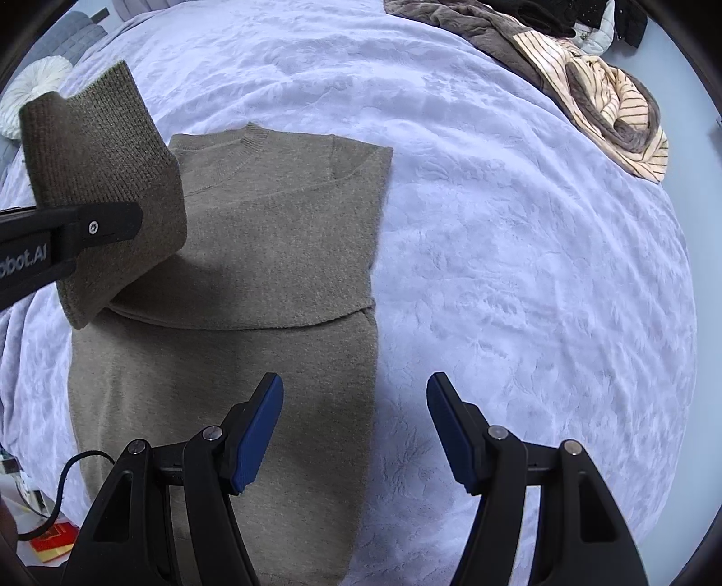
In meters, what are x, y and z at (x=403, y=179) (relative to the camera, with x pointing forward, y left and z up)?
(0.252, -0.049, 0.128)

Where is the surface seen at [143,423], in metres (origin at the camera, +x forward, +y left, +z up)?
(0.208, 0.218, -0.120)

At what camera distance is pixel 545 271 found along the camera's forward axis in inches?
9.25

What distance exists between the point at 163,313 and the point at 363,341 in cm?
19.9

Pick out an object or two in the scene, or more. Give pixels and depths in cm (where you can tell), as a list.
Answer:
- pale round cushion [32, 90]
- bed [519, 271]: 23.6 cm
- olive knit sweater [253, 253]: 24.4 cm

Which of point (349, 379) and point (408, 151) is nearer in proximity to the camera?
point (349, 379)

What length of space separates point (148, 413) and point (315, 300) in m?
0.210

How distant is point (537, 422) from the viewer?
0.687ft

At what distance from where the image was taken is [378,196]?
235mm

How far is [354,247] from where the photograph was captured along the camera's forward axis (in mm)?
239

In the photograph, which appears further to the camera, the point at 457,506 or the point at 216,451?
the point at 457,506

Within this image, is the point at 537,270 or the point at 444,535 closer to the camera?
the point at 444,535

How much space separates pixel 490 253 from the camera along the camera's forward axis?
0.238 meters

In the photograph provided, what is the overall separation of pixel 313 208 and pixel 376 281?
0.298 feet

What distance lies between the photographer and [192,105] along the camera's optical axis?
26.5 cm

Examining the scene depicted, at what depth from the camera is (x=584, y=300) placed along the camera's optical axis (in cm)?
23.0

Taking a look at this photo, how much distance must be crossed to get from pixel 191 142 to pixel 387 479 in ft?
1.383

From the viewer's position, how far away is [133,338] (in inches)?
8.84
